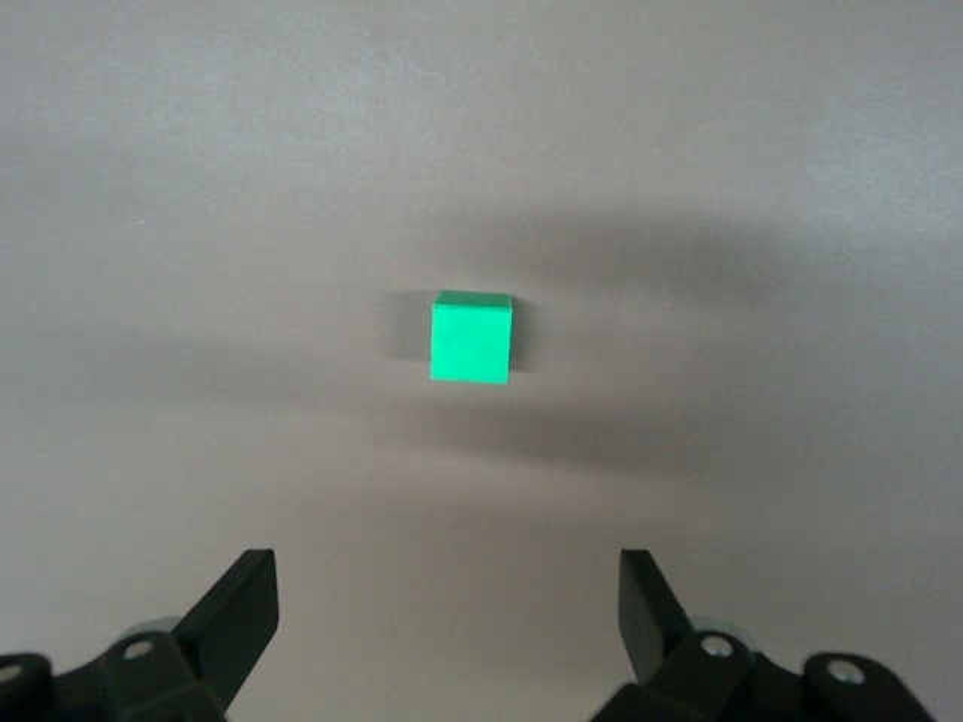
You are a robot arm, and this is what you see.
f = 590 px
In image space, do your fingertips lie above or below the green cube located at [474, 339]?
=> Below
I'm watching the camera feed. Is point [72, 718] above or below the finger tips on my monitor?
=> Below
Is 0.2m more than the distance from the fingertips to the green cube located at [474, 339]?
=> Yes
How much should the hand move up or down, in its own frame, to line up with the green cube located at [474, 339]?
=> Up: 0.067m
